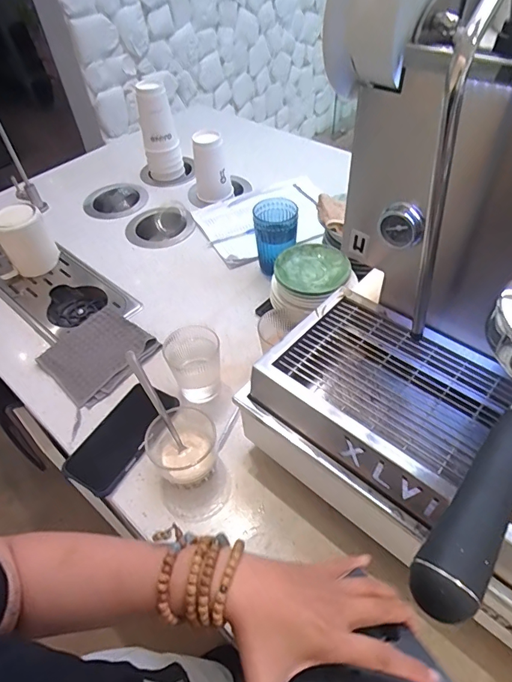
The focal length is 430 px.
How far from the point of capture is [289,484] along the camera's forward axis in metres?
0.548

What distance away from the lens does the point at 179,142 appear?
1012 millimetres

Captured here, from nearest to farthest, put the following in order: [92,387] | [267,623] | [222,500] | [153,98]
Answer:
[267,623] → [222,500] → [92,387] → [153,98]

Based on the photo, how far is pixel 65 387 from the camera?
2.164 feet

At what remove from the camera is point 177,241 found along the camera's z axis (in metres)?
0.882

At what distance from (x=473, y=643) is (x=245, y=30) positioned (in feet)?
7.396

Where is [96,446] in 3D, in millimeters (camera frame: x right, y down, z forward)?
(-216, 143, 584)

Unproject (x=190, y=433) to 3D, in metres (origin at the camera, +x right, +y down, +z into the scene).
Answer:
(-0.085, 0.120, 0.560)

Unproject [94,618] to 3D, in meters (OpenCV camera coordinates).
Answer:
(-0.121, 0.208, 0.323)

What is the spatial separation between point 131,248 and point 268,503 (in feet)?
1.921

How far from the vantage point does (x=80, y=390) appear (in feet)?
2.138

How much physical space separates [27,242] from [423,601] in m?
0.816

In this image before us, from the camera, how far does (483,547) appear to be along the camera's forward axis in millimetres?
226

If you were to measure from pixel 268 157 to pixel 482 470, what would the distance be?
1449mm

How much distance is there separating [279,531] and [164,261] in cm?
56.2

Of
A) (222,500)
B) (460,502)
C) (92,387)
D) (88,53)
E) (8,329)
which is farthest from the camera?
(88,53)

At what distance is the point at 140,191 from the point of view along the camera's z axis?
98.6 centimetres

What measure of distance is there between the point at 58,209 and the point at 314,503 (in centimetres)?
84.7

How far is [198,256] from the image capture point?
843 mm

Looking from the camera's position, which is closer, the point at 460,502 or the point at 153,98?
the point at 460,502

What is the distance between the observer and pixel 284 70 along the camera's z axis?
7.009 feet

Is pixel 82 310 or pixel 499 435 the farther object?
pixel 82 310

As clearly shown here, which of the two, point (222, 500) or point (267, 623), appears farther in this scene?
point (222, 500)
